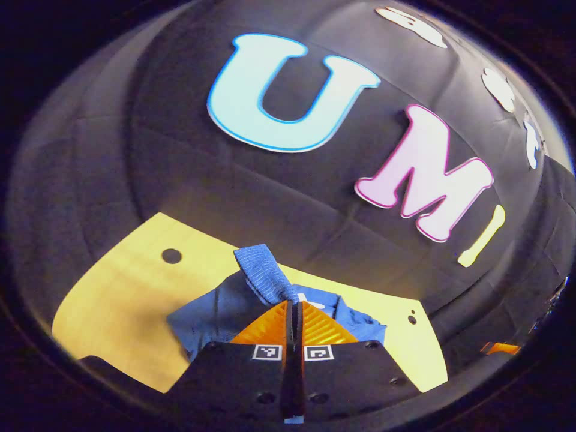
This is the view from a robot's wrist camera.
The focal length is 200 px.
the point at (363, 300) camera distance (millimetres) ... 554
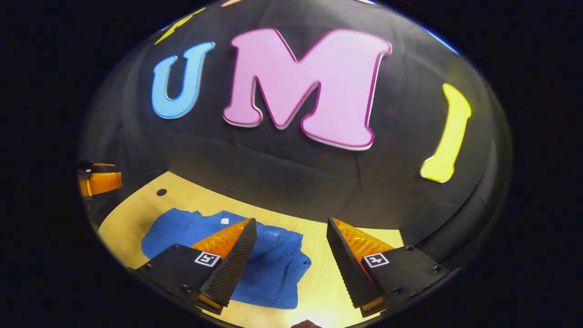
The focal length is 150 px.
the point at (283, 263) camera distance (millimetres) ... 298
